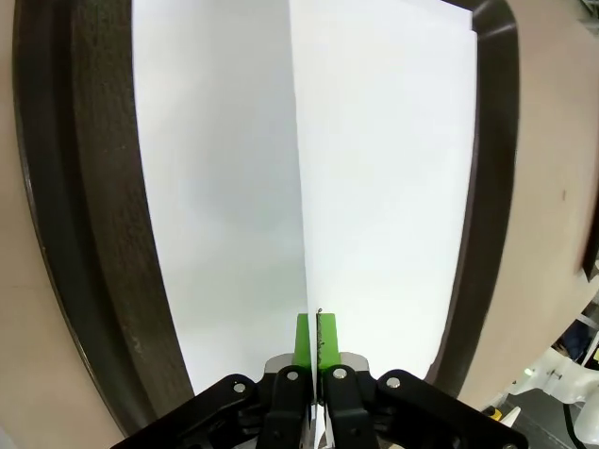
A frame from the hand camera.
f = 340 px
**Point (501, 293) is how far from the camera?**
0.328 m or so.

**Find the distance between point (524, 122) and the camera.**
0.259 m or so.

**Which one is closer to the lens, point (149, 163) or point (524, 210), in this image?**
Pretty sure it's point (149, 163).

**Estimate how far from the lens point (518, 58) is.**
Looks like 0.191 m.

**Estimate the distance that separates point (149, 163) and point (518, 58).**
They're about 0.250 m apart.

